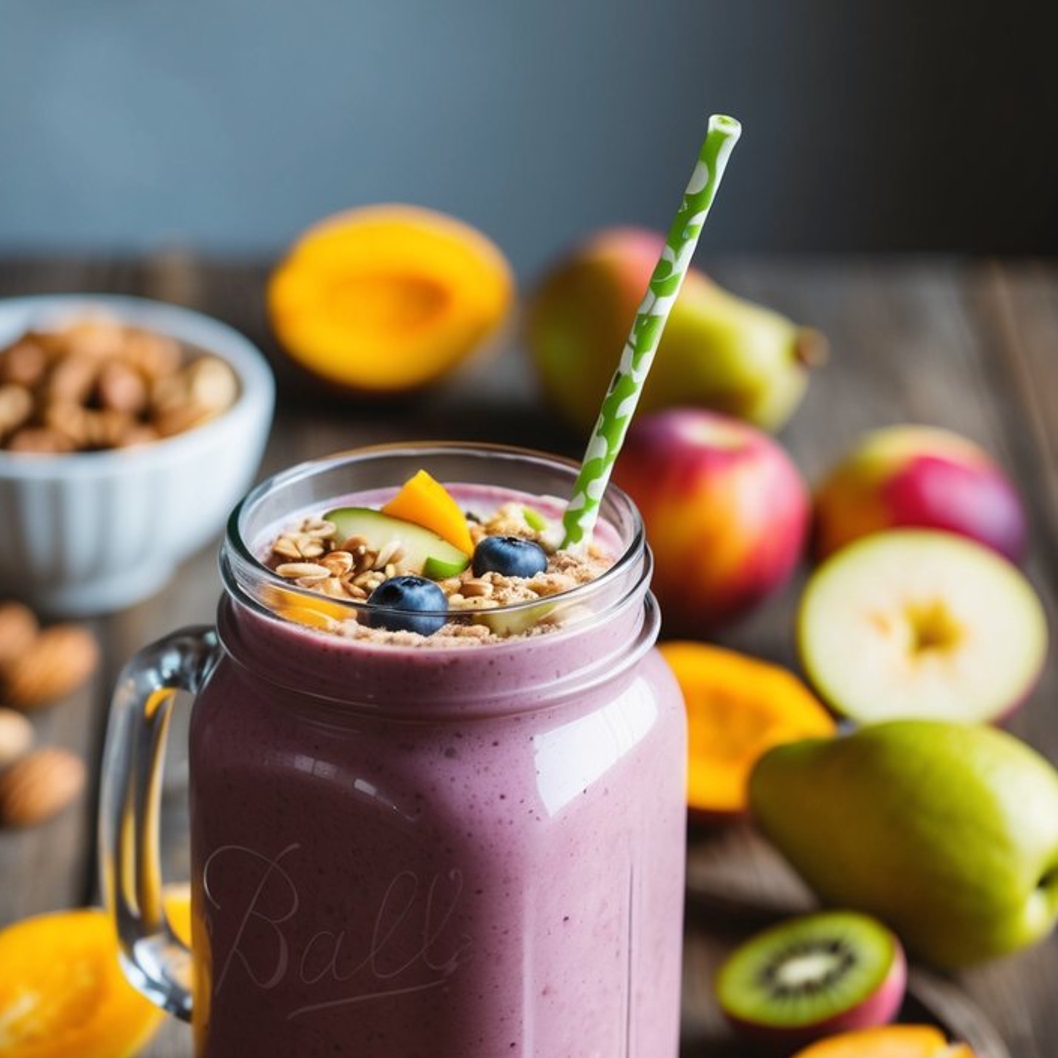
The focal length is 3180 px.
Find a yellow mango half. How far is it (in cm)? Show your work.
Location: (387, 297)
Edge pixels: (269, 315), (510, 278)
Size in the image = sqrt((510 - 269)**2 + (315 - 278)**2) = 244 px
Physical size ~ 7.8 cm
Depth = focal length * physical size / size in the image = 3180 * 7.8 / 244 = 101.7 cm
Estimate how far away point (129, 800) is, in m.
0.682
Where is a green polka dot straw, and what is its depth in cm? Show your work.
Location: (646, 330)
Edge pixels: (566, 545), (727, 119)
Size in the image = sqrt((727 - 566)**2 + (545 - 119)**2) = 455 px
Physical size ~ 8.8 cm
Depth = focal length * physical size / size in the image = 3180 * 8.8 / 455 = 61.5 cm
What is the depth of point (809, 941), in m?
0.730
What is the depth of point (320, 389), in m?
1.000
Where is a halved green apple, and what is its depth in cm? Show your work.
Location: (920, 629)
Edge pixels: (797, 620), (1048, 638)
Size in the image = sqrt((1048 - 797)**2 + (638 - 620)**2) = 252 px
Physical size ~ 6.6 cm
Depth = focal length * physical size / size in the image = 3180 * 6.6 / 252 = 83.3 cm
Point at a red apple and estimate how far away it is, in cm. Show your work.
Location: (713, 513)
Edge pixels: (685, 410), (739, 613)
Size in the image = sqrt((739 - 685)**2 + (613 - 410)**2) = 210 px
Physical size ~ 5.8 cm
Depth = focal length * physical size / size in the image = 3180 * 5.8 / 210 = 87.8 cm
